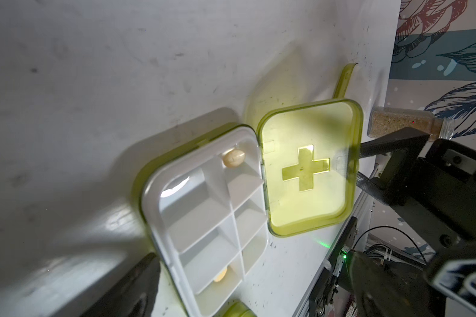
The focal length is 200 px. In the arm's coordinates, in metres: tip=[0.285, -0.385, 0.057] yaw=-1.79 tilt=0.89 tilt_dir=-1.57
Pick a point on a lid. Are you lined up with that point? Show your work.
Lid: at (308, 136)
Going straight down, the gripper lands at: (220, 237)
Error right in the image ~ 0.062 m
Error up in the image ~ 0.044 m
Image right, in the arm's axes = (cos(yaw), sin(yaw)) = (cos(-1.79), sin(-1.79)) = (-0.217, -0.976)
Image up, in the arm's axes = (-sin(yaw), cos(yaw)) = (0.976, -0.217)
Move = error right * image right + error up * image up = 0.062 * (-0.217, -0.976) + 0.044 * (0.976, -0.217) = (0.029, -0.070) m
Target = tip + move = (0.285, -0.385) + (0.029, -0.070) = (0.314, -0.455) m
Length of the move = sqrt(0.029**2 + (-0.070)**2) = 0.076 m
Lined up (within 0.02 m)? 0.076 >= 0.02, so no
